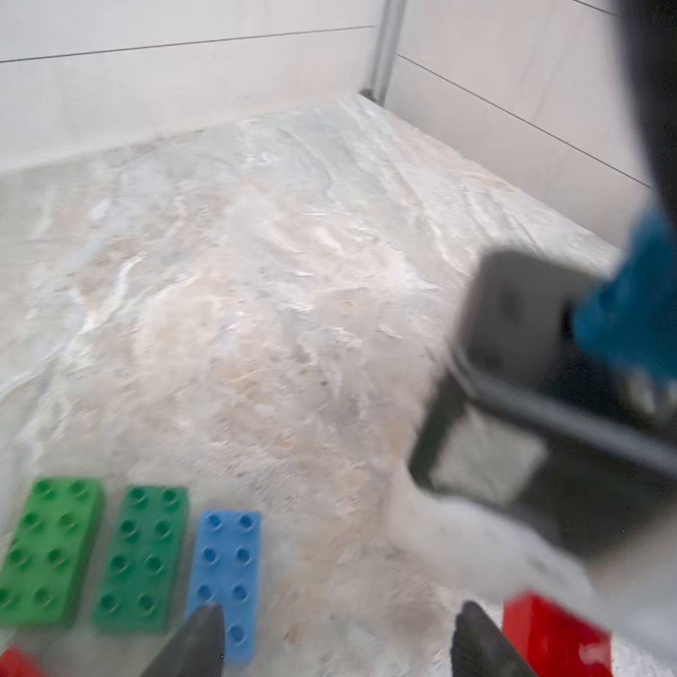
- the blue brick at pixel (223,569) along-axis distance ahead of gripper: 8.4 centimetres.
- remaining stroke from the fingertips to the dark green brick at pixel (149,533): 9.3 centimetres.
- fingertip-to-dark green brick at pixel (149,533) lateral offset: 9.2 centimetres to the left.
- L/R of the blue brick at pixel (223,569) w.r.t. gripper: Left.
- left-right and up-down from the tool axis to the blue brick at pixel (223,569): 5.5 centimetres to the left, 8.6 centimetres down.
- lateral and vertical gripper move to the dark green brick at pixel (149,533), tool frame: 9.2 centimetres to the left, 7.4 centimetres down.
